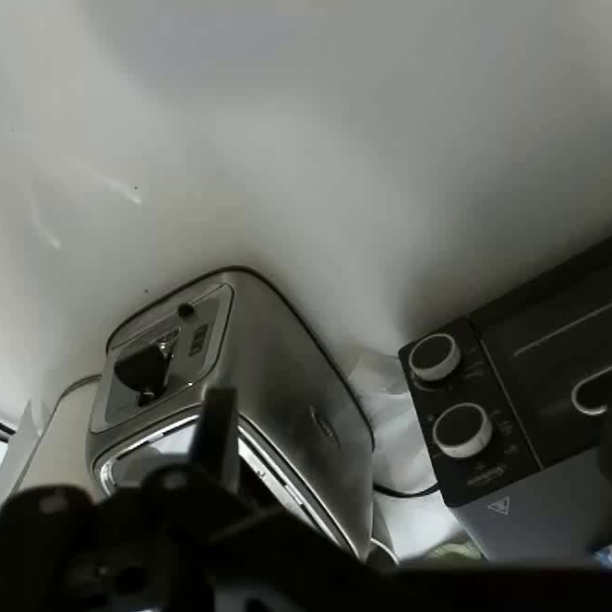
(1) Does the knob near (x=463, y=427) stretch wider than 10 centimetres? Answer yes or no.
Solution: no
